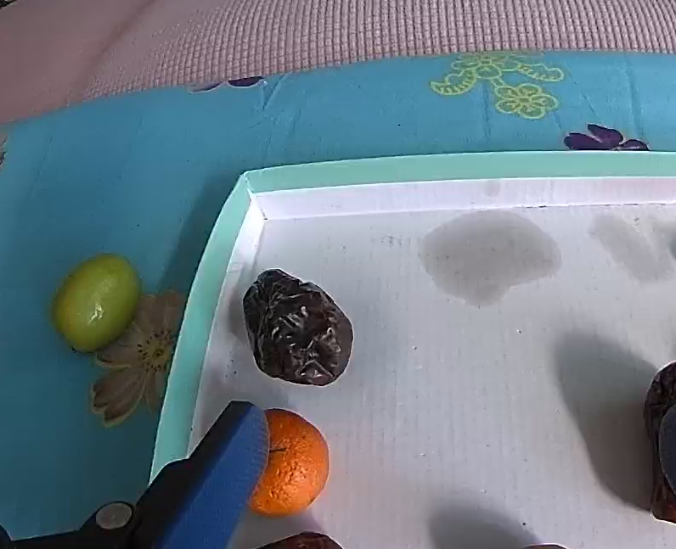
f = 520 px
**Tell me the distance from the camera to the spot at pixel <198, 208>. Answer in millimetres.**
282 millimetres

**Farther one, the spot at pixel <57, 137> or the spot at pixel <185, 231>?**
The spot at pixel <57, 137>

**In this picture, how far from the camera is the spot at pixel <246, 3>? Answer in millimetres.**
428 millimetres

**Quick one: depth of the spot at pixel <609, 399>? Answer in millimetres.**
170 millimetres

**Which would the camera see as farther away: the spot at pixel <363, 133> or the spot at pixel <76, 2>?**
The spot at pixel <76, 2>

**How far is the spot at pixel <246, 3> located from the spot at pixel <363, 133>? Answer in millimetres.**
243 millimetres

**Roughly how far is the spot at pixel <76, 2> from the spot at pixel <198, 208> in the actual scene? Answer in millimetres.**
578 millimetres

